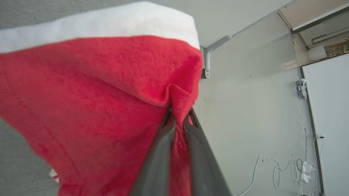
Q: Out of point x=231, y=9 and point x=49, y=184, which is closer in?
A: point x=49, y=184
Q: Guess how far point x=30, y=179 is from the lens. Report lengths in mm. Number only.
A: 135
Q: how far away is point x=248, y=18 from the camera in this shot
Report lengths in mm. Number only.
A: 601
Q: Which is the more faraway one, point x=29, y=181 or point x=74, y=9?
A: point x=74, y=9
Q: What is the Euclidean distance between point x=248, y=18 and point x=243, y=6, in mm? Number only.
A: 60
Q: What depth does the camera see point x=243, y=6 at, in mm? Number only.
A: 567
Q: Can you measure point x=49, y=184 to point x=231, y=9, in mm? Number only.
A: 749
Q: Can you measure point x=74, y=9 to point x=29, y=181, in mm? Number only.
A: 223
